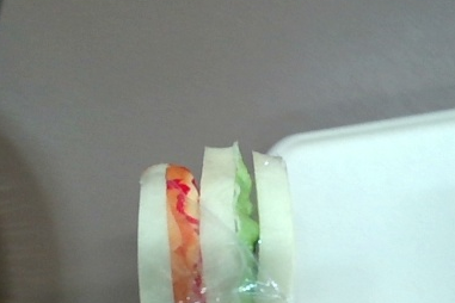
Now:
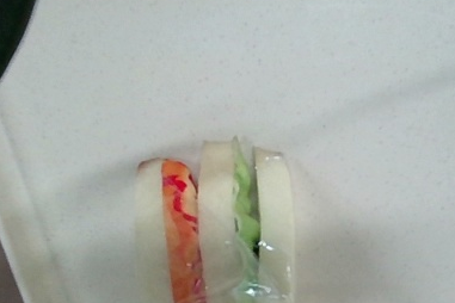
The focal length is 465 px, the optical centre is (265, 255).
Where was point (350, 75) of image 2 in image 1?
out of view
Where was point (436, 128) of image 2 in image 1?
out of view
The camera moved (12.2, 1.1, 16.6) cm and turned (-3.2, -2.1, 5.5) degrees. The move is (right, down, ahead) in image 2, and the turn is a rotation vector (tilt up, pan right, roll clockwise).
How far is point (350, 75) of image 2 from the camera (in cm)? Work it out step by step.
Same point in image 1: out of view, so can't triangulate
Depth ~ 16.2 cm
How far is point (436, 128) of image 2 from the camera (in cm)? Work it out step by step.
Same point in image 1: out of view, so can't triangulate
Depth ~ 16.3 cm
